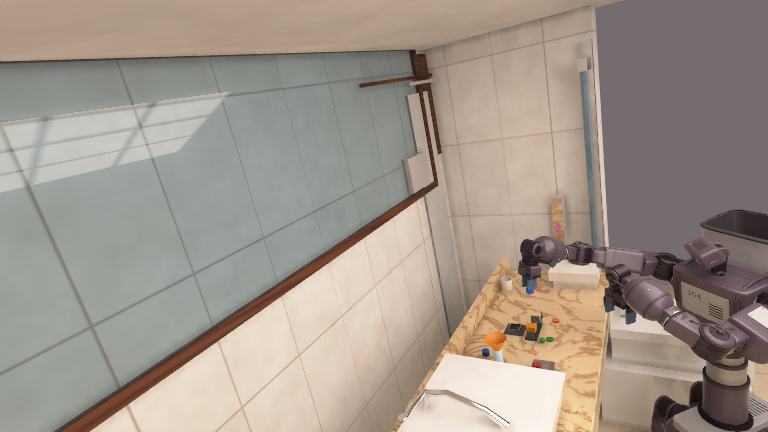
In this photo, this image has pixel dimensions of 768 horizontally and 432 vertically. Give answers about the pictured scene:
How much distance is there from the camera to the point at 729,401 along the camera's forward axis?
1.764 m

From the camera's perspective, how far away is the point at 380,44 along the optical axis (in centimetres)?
228.5

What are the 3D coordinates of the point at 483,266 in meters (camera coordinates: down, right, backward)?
(0.431, 0.850, -3.510)

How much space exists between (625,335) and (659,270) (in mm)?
763

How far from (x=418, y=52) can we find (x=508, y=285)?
5.925 ft

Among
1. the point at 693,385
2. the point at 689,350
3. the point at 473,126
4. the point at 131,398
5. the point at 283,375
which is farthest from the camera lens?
the point at 473,126

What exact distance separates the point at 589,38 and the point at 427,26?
1.247 m

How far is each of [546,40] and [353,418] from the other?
2.630 metres

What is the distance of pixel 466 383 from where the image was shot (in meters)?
1.780

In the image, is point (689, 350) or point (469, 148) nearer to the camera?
point (689, 350)

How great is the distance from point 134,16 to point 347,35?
3.250 ft

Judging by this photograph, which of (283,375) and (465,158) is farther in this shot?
(465,158)

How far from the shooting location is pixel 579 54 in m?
2.638

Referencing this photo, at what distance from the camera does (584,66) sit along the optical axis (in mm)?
2346

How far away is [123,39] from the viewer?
1083 mm

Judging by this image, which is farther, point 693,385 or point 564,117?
point 564,117

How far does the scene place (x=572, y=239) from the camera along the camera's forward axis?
3056 millimetres

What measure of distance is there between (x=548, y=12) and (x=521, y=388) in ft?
6.961

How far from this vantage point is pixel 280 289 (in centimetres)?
181.7

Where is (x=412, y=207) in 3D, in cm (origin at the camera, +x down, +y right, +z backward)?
(-6.1, 20.3, -292.7)

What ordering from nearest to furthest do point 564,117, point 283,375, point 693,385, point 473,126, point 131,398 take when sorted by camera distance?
point 131,398 → point 283,375 → point 693,385 → point 564,117 → point 473,126

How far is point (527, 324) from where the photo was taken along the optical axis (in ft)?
7.210

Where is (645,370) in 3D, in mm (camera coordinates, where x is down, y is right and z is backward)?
(922, 1561, -2453)
